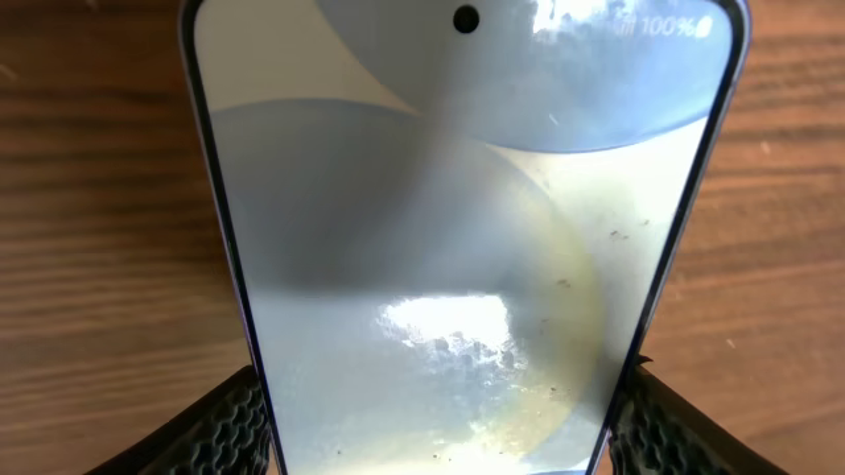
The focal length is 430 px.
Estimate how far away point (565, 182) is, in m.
0.070
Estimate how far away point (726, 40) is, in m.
0.060
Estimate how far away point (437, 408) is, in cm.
9.4
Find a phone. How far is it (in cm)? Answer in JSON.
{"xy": [458, 144], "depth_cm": 6.8}
